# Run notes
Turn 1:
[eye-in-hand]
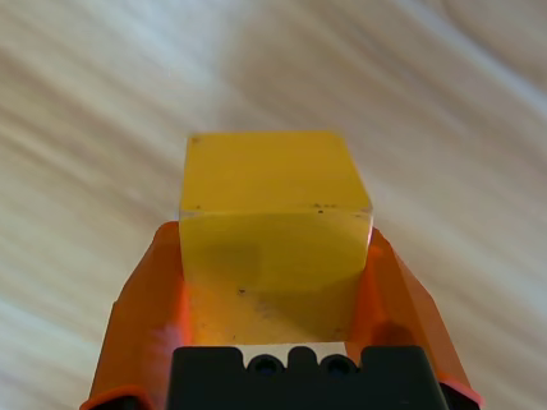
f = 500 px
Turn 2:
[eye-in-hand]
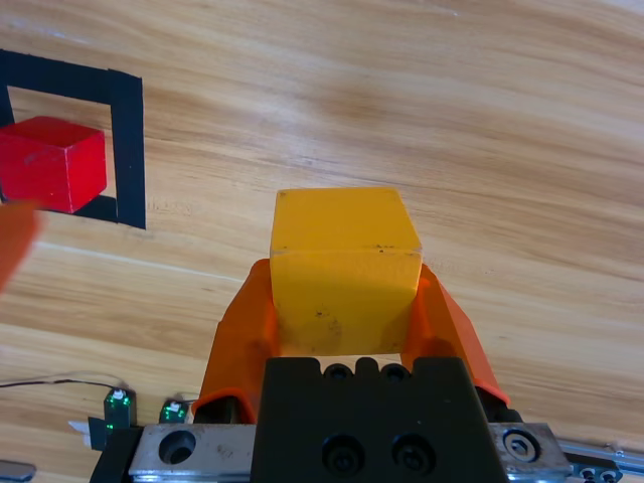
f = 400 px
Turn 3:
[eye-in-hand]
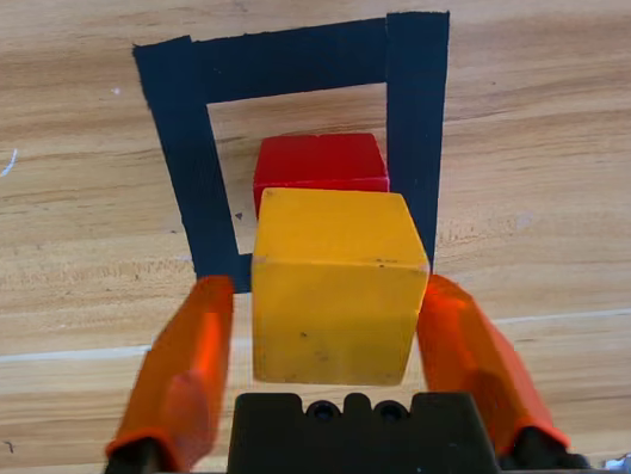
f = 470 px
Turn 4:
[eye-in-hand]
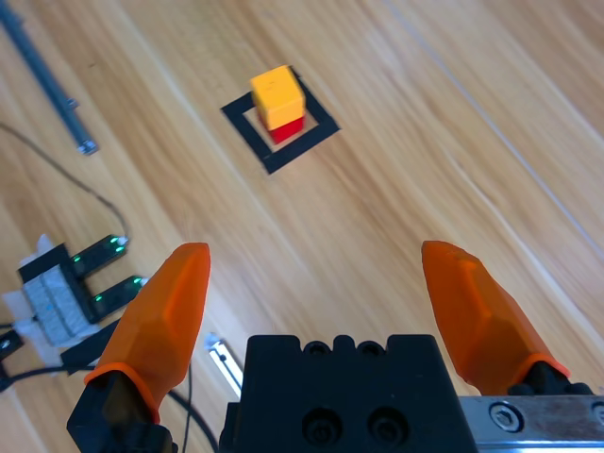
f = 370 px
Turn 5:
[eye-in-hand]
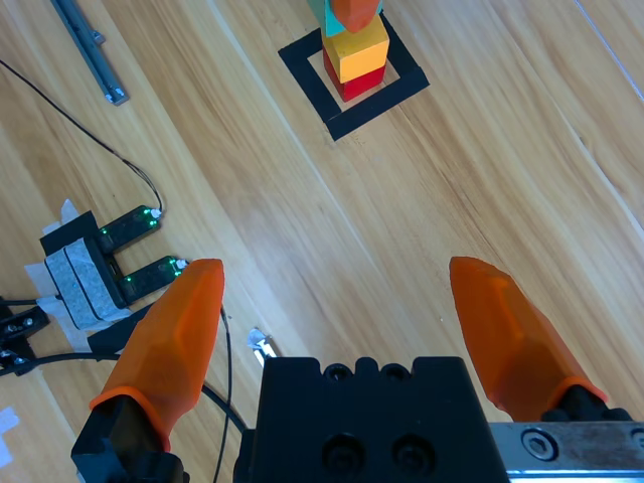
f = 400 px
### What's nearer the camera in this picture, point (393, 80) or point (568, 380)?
Point (568, 380)

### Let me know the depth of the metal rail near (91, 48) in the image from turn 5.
About 35.9 centimeters

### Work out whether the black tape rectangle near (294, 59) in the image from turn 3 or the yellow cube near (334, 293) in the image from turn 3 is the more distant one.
The black tape rectangle

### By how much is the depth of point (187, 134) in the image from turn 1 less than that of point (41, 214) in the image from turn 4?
22.5 centimeters

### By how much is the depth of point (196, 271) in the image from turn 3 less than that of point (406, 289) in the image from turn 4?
20.5 centimeters

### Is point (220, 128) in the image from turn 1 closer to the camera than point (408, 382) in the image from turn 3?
Yes

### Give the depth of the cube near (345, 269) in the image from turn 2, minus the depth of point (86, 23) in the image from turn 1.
-4.7 centimeters

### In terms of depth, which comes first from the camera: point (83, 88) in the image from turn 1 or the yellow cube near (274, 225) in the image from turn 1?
The yellow cube near (274, 225) in the image from turn 1

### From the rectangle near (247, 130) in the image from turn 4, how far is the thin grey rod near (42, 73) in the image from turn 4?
About 24.4 centimeters

